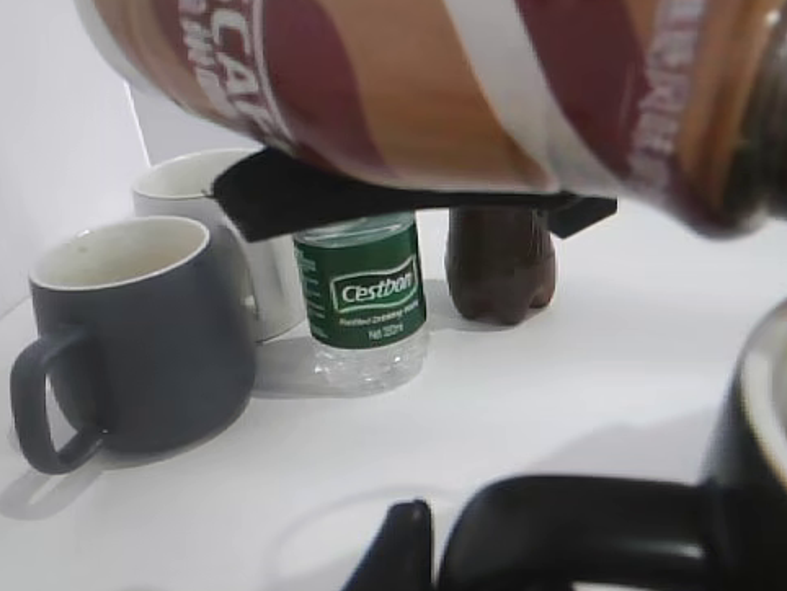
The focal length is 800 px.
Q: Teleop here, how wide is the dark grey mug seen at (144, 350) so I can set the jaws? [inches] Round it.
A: 4 in
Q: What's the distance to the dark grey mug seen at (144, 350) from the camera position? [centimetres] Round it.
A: 34 cm
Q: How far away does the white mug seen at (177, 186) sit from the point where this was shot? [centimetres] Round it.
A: 43 cm
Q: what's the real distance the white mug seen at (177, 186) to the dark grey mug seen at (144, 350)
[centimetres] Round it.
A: 13 cm
